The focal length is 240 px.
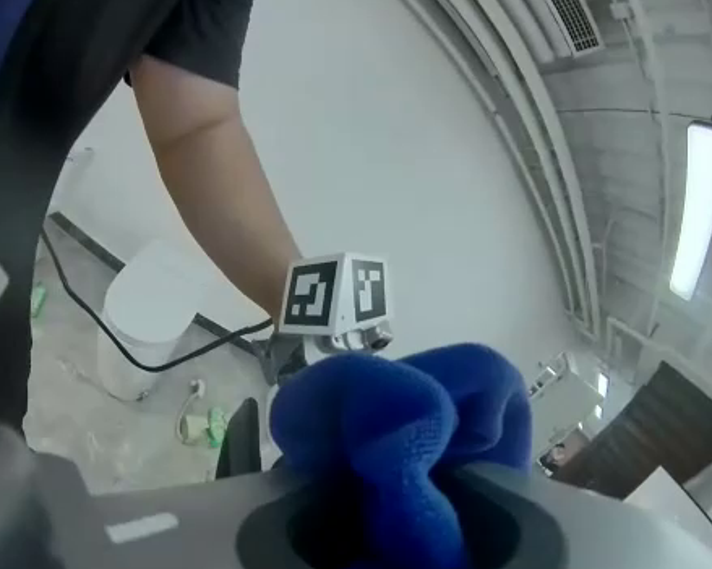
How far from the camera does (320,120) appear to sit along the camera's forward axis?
141.4cm

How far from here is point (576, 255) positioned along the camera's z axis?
67.20 inches

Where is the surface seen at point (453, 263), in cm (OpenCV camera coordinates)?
(79.1, -19.3, 193.1)

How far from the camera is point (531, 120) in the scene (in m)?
1.233

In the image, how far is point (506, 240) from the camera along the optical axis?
75.96 inches

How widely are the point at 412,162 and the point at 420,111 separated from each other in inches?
13.86

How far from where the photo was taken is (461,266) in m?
1.954

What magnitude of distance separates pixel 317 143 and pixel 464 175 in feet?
3.408

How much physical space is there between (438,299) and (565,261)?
1419mm

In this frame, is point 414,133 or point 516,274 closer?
point 414,133

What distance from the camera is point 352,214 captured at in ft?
5.465

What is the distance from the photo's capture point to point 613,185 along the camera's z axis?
3.829ft

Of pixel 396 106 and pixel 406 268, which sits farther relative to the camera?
pixel 406 268

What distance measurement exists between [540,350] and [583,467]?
7.066ft

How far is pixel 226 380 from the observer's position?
1.449 m

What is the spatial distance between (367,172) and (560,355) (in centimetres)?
370.3

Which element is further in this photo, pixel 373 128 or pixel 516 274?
pixel 516 274

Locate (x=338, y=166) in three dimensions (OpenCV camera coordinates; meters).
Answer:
(-0.128, -0.742, 1.536)

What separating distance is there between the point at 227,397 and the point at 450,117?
228.5 centimetres

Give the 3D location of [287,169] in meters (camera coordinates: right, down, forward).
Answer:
(-0.426, -0.701, 1.494)

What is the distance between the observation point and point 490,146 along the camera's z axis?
159.9 centimetres
